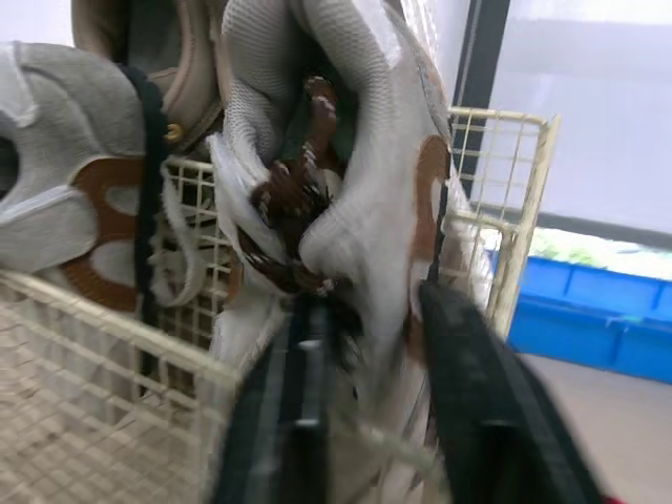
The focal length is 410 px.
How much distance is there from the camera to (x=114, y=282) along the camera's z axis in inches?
7.44

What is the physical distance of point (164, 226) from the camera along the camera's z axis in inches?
8.17

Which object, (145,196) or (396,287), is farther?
(145,196)

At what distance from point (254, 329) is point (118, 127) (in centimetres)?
11.7

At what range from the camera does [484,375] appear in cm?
7.0

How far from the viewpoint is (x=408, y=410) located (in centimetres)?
10.5

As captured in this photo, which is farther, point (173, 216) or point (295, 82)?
point (173, 216)

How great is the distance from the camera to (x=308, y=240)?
81 millimetres

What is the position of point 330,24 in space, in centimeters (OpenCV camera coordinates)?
(-0.1, -4.7, 8.4)

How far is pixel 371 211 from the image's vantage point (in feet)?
0.256

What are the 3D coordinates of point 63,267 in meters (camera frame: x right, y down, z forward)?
(-0.113, 0.006, 0.172)

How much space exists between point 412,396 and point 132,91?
162 millimetres

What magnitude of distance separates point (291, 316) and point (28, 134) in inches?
5.29

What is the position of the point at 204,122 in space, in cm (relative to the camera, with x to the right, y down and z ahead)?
(-6.3, -6.4, 20.0)

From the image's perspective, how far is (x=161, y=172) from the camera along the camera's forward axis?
0.193 m

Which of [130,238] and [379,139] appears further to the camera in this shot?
[130,238]

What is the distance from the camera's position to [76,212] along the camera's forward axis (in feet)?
0.549

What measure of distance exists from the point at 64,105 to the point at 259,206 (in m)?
0.112

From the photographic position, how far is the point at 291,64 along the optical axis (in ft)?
0.324
